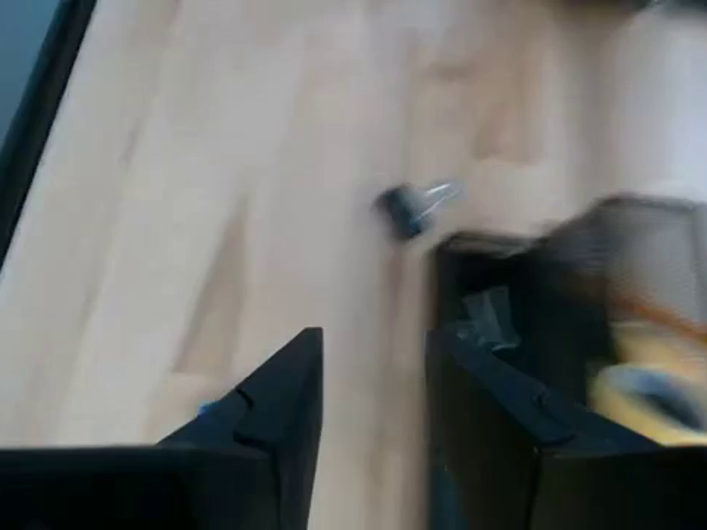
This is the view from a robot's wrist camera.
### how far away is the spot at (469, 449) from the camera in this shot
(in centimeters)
I'd estimate 8 centimeters.

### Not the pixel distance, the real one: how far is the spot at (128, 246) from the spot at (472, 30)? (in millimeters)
Estimated: 299 millimeters.

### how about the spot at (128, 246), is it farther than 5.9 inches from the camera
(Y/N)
Y.

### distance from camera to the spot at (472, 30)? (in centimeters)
37 centimeters or so.

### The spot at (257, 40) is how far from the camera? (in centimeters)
I'd say 33 centimeters.

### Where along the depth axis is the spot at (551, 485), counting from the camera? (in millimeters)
The camera is 58 millimeters from the spot at (551, 485).

